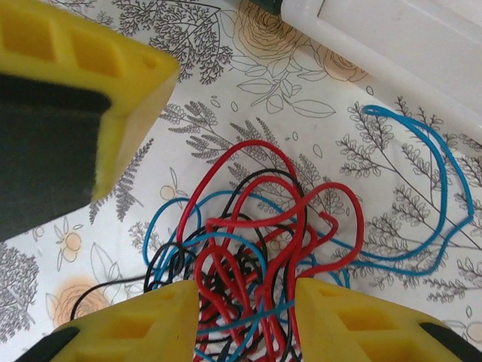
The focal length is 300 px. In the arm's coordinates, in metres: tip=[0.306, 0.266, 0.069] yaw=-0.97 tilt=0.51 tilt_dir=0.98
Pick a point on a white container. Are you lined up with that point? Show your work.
White container: pixel (420, 45)
Where the gripper would land: (263, 264)
Gap right in the image ≈ 0.058 m
Gap up in the image ≈ 0.079 m
Image right, in the arm's axes = (cos(yaw), sin(yaw)) = (cos(-0.97), sin(-0.97)) = (0.565, -0.825)
Image up, in the arm's axes = (-sin(yaw), cos(yaw)) = (0.825, 0.565)
Move = gap right × image right + gap up × image up = 0.058 × (0.565, -0.825) + 0.079 × (0.825, 0.565) = (0.098, -0.003) m
Target = tip + move = (0.306, 0.266) + (0.098, -0.003) = (0.404, 0.263) m
Length of the move = √(0.098² + (-0.003)²) = 0.098 m
Lined up (within 0.02 m)? 0.098 ≥ 0.02, so no
